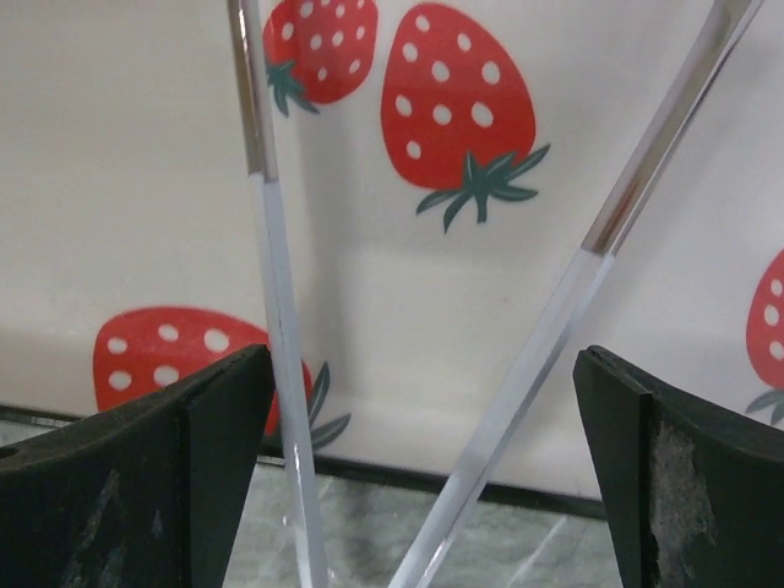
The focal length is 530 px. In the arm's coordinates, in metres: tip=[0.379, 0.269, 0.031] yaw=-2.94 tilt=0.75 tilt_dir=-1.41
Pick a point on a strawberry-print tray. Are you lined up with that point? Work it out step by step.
Strawberry-print tray: pixel (74, 184)
Going straight down, the gripper lands at: (423, 342)
Gap right in the image ≈ -0.104 m
Gap up in the image ≈ 0.050 m
Image right, in the arm's axes = (cos(yaw), sin(yaw)) = (cos(-2.94), sin(-2.94)) = (-0.980, -0.200)
Image up, in the arm's axes = (-sin(yaw), cos(yaw)) = (0.200, -0.980)
Move = gap right × image right + gap up × image up = -0.104 × (-0.980, -0.200) + 0.050 × (0.200, -0.980) = (0.112, -0.028) m
Target = tip + move = (0.379, 0.269) + (0.112, -0.028) = (0.491, 0.241) m
Distance to move = √(0.112² + (-0.028)²) = 0.115 m
Lined up (within 0.02 m)? 0.115 ≥ 0.02, so no
